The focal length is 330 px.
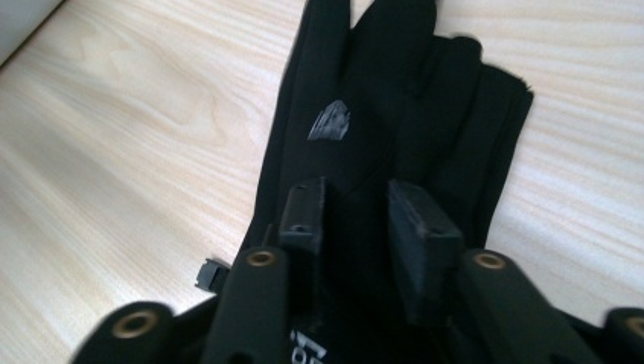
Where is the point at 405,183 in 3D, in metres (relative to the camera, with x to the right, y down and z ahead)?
(0.026, 0.000, 0.101)

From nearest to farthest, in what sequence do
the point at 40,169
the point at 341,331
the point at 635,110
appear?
the point at 341,331 → the point at 635,110 → the point at 40,169

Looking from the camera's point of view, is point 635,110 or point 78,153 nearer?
point 635,110

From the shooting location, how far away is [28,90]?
241mm

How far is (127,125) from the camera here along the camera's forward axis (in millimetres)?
204

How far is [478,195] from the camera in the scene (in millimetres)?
116

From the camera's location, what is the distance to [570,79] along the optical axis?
14.5cm

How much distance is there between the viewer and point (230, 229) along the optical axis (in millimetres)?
163

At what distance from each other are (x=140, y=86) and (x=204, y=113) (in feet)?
0.190

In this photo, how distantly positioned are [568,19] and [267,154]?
0.156 meters

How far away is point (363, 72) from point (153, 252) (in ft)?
0.446

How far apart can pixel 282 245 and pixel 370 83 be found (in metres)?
0.081

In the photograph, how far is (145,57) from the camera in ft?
0.722

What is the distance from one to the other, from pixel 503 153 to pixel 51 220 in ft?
0.797

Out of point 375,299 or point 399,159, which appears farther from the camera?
point 399,159

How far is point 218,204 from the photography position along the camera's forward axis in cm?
16.9

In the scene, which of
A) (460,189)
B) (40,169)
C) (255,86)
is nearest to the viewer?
(460,189)

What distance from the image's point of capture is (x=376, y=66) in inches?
5.26

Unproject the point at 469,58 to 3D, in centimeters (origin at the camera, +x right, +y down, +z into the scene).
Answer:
(6.4, -5.4, 14.3)

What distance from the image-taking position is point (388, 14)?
0.483 feet

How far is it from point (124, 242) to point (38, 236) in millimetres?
62

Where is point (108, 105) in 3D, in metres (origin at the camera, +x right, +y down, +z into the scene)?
(-0.139, -0.050, 0.214)

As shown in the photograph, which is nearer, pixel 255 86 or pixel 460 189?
pixel 460 189
